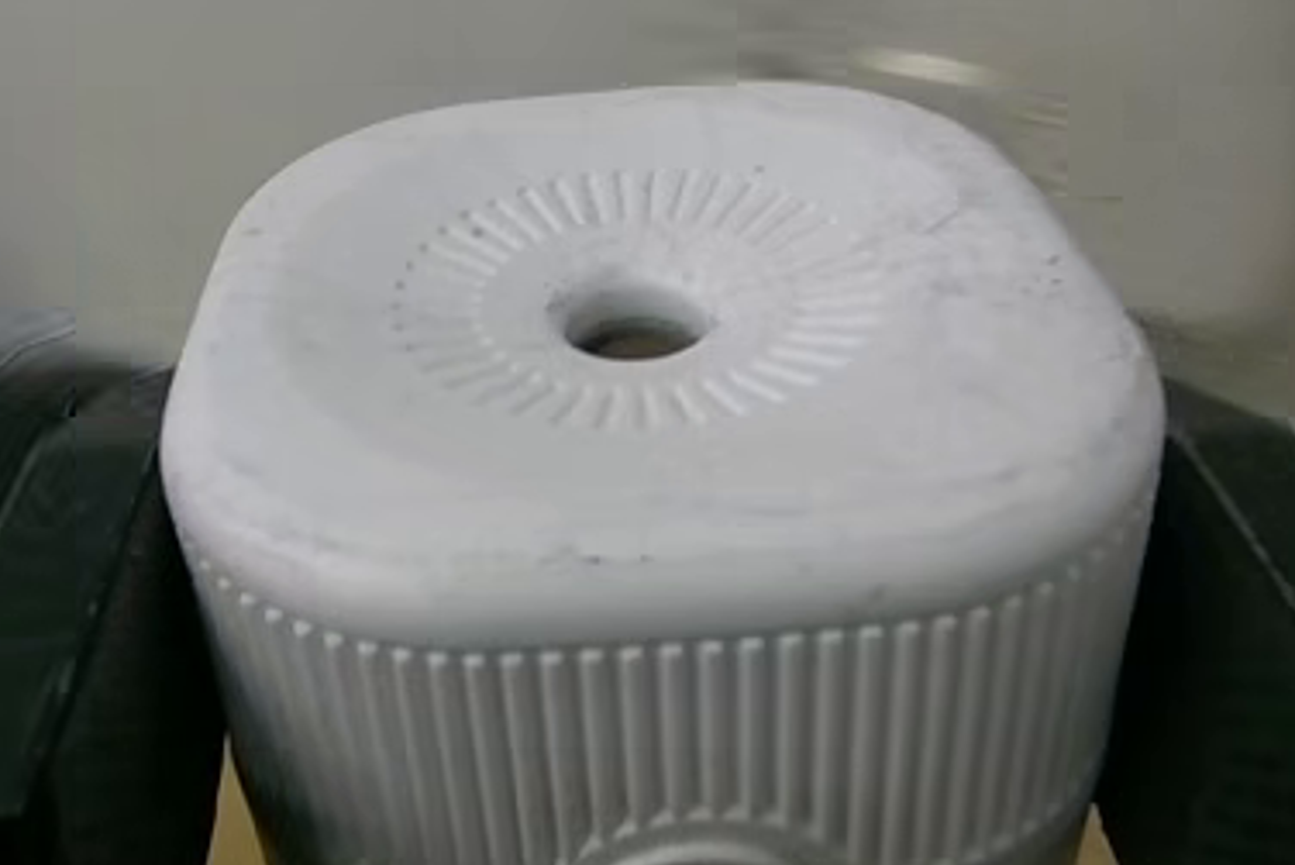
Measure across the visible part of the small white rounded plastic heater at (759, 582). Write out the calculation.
True size ~ 4.9 cm
Endpoints: (198, 582), (1134, 582)
Apparent size = 1134 - 198 = 936 px
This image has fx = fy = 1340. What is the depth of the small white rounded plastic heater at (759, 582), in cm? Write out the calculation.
Distance = focal length * true size / apparent size = 1340 * 4.9 / 936 = 7.0 cm
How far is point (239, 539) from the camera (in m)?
0.066
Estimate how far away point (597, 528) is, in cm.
6.2
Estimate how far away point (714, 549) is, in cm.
6.1
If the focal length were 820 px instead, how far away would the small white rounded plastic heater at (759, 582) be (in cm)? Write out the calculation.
Distance = focal length * true size / apparent size = 820 * 4.9 / 936 = 4.3 cm
